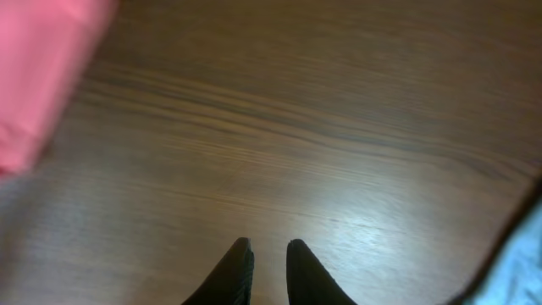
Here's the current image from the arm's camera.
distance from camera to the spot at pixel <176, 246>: 10.9 in
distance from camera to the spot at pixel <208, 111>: 9.2 in
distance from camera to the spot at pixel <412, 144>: 9.5 in
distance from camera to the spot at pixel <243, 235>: 10.7 in
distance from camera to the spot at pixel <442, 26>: 8.3 in
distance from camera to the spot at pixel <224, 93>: 9.0 in
